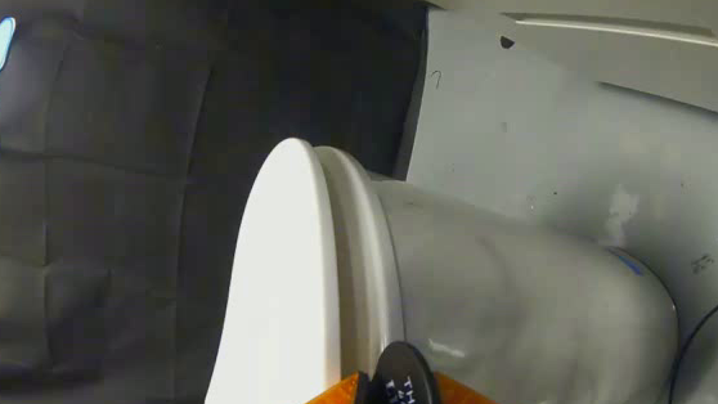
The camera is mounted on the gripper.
**Question:** Please report the distance between the lens and pixel (135, 332). In centimeters, please. Answer in JSON.
**Answer:** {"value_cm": 96}

**Question:** How far away does the black cloth wall seen at (187, 147) sit from the point where this was shot, in centimeters? Answer in JSON.
**Answer:** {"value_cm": 94}

**Question:** How far is pixel (104, 225) from where the picture was taken, in centimeters? Answer in JSON.
**Answer:** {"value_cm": 89}

**Question:** What's the camera depth reading for pixel (193, 131), in centimeters? Answer in JSON.
**Answer:** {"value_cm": 94}

**Question:** How far from the camera would you say pixel (53, 98) is, in centimeters? Answer in JSON.
**Answer:** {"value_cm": 79}

**Question:** Work out how far pixel (137, 219) is from the camera's viewpoint. In centimeters, please. Answer in JSON.
**Answer:** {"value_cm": 92}

**Question:** Find the real distance, not the image one, between the black cloth wall seen at (187, 147) and pixel (193, 131). In centimeters, please. Answer in JSON.
**Answer:** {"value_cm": 4}

